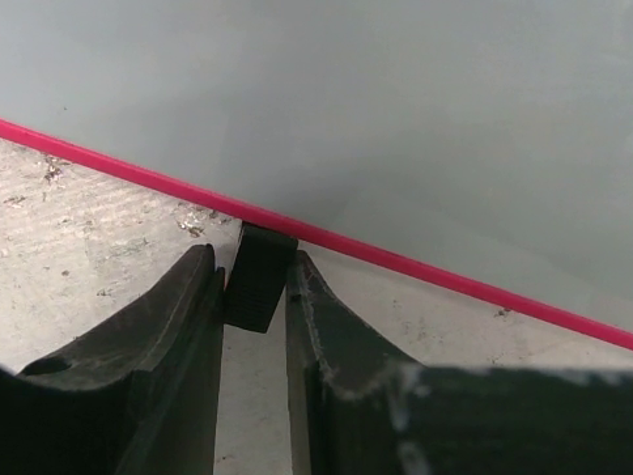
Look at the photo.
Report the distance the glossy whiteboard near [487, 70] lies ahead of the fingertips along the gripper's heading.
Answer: 5.4 centimetres
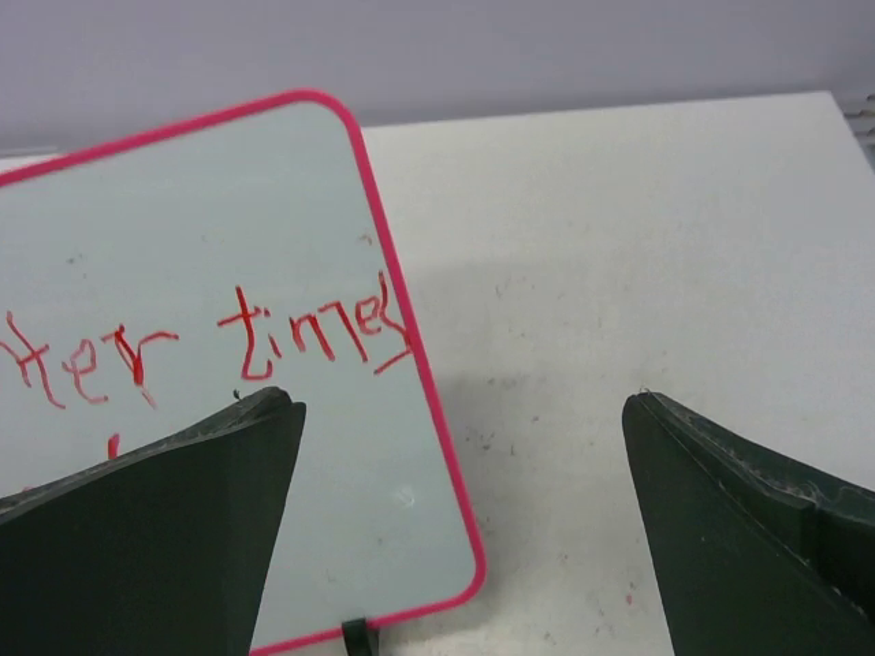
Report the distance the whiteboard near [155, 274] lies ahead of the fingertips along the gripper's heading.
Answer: 11.7 centimetres
